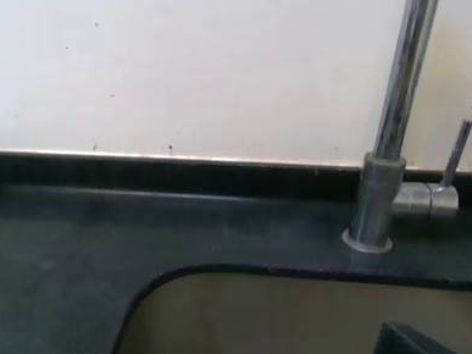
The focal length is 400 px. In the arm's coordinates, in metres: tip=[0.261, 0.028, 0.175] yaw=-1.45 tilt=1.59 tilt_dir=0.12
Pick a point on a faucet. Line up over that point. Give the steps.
Faucet: at (387, 197)
Spot straight below the gripper: below the image
Gap right in the image ≈ 0.184 m
Gap up in the image ≈ 0.263 m
Image right, in the arm's axes = (cos(yaw), sin(yaw)) = (cos(-1.45), sin(-1.45)) = (0.121, -0.993)
Image up, in the arm's axes = (-sin(yaw), cos(yaw)) = (0.993, 0.121)
Move = gap right * image right + gap up * image up = 0.184 * (0.121, -0.993) + 0.263 * (0.993, 0.121) = (0.283, -0.151) m
New position = tip + move = (0.261, 0.028) + (0.283, -0.151) = (0.544, -0.123) m
Distance to move = sqrt(0.283^2 + (-0.151)^2) = 0.321 m
Lined up to begin with (within 0.02 m)? 0.321 >= 0.02, so no
